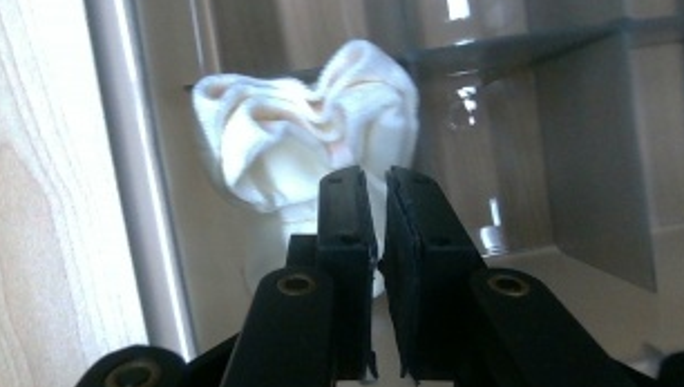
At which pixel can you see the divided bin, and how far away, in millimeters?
(130, 144), 166 millimeters

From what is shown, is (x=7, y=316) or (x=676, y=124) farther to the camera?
(x=676, y=124)

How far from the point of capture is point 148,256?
17.0 cm

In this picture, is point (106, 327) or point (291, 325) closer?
point (291, 325)

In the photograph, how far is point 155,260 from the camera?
171 mm

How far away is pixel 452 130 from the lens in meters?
0.180

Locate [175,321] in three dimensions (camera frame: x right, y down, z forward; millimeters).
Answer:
(-60, 46, 173)

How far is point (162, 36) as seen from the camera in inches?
6.48

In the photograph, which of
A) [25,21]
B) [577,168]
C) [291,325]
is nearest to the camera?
[291,325]

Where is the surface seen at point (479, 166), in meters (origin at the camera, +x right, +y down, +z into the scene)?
(0.051, -0.010, 0.183)

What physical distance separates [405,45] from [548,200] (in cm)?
8.0

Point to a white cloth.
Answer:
[305, 144]

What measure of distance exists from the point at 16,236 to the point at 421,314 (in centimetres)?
15.2

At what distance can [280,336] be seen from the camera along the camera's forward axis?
61mm

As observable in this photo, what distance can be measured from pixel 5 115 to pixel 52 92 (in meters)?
0.018

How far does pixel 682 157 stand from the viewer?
0.192 m

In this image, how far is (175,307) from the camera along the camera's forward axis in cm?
17.3

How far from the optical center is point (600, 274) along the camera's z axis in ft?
0.617
